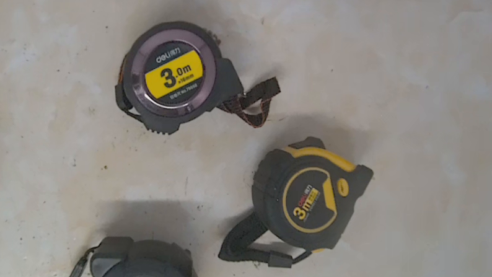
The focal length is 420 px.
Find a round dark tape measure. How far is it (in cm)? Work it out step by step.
Pixel: (307, 186)
Edges: (252, 189), (340, 236)
Apparent size = √((340 − 252)² + (236 − 189)²) = 100 px
Actual size ≈ 6.2 cm
Distance = focal length × actual size / apparent size = 420 × 6.2 / 100 = 26.0 cm
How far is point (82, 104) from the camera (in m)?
0.273
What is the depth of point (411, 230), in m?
0.303
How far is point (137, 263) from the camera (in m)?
0.244
